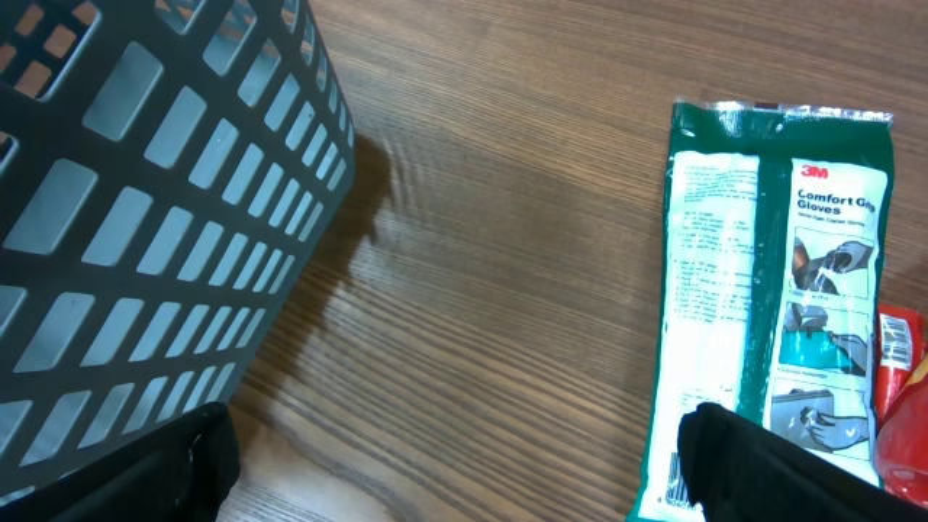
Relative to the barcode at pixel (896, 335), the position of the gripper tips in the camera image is lower.
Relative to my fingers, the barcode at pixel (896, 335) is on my right.
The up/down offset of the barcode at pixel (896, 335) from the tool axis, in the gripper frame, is 92 millimetres down.
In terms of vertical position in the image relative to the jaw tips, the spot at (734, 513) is further down.
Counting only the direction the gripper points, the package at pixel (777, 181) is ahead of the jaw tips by 223 millimetres.
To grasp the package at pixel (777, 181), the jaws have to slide right.
